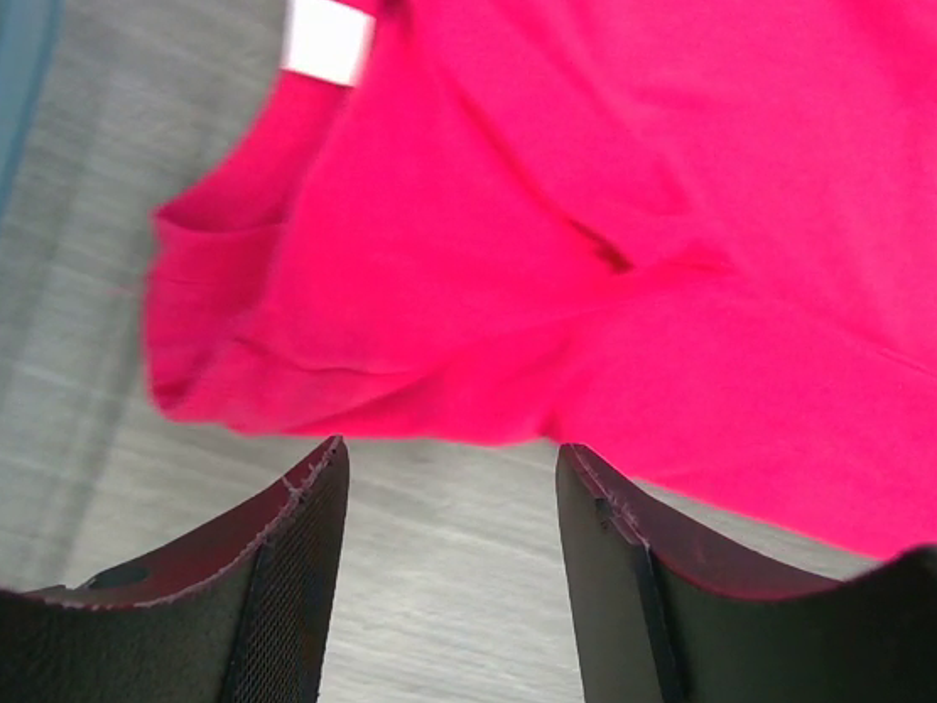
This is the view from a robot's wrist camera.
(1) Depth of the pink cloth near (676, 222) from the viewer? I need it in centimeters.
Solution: 27.6 cm
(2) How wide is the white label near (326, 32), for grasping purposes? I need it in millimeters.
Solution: 29 mm
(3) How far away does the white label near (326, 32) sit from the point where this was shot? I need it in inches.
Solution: 9.4 in
